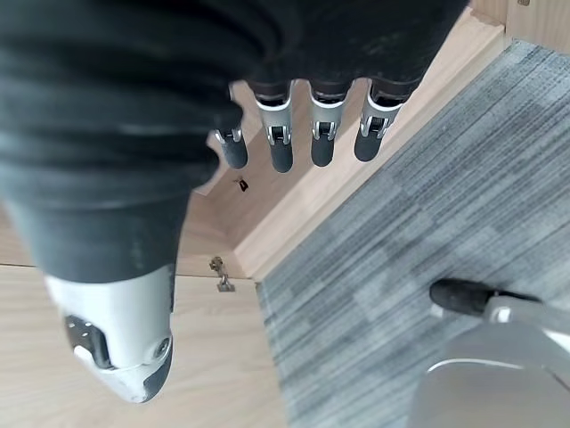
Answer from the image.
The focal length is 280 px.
Prompt: Would the spot at pixel [460, 129] be farther from the viewpoint than the spot at pixel [103, 343]? (Y/N)
Response: Y

Prompt: Estimate the distance from the camera to the spot at pixel [71, 294].
Response: 64 mm

Prompt: Checking: how far is the spot at pixel [475, 259] from the spot at pixel [336, 292]?
Response: 295 mm

Prompt: Depth to the spot at pixel [129, 359], please.
Response: 79 mm

Prompt: Estimate the camera's range to the spot at pixel [475, 259].
Response: 548 mm

Prompt: Depth to the spot at pixel [344, 398], please.
Response: 644 mm

